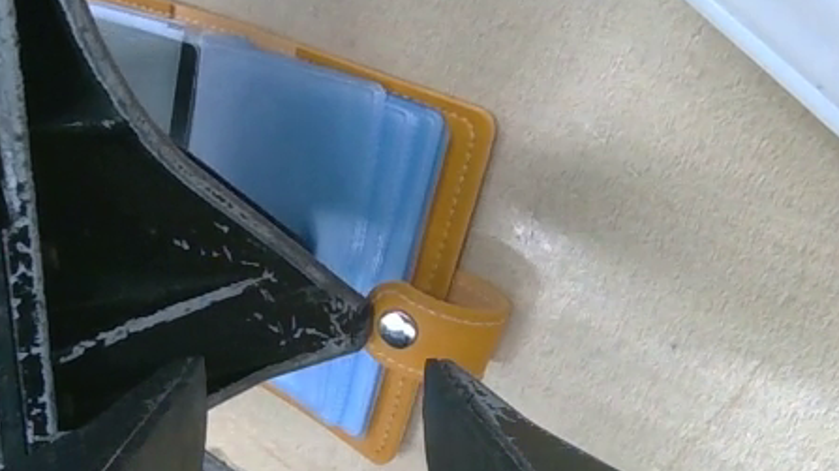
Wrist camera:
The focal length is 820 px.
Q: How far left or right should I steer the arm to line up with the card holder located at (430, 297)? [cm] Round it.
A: 3 cm to the right
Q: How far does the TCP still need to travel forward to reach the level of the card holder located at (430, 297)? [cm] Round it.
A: 4 cm
